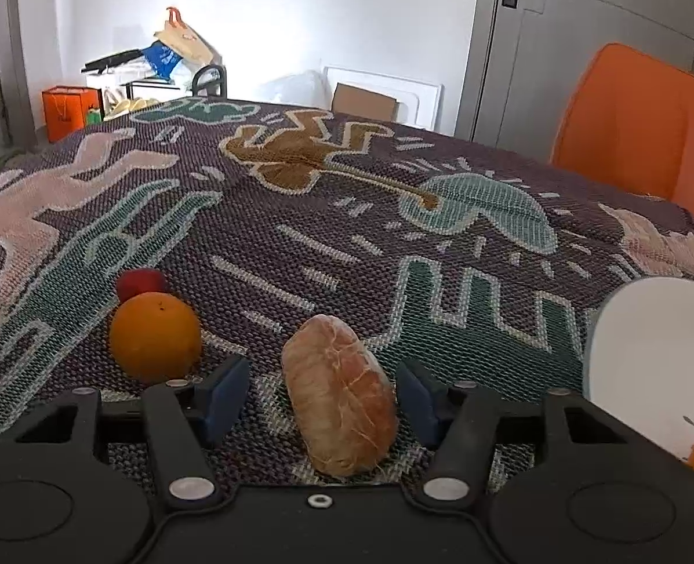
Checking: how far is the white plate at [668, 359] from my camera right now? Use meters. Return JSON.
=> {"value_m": 0.174}
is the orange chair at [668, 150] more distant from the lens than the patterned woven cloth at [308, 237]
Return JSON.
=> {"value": true}
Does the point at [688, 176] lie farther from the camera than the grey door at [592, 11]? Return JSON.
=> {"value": false}
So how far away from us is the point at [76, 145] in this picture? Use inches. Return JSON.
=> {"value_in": 13.0}
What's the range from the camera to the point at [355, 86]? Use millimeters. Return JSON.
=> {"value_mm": 1521}
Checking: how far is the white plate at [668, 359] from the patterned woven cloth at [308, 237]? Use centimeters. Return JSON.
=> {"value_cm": 21.0}
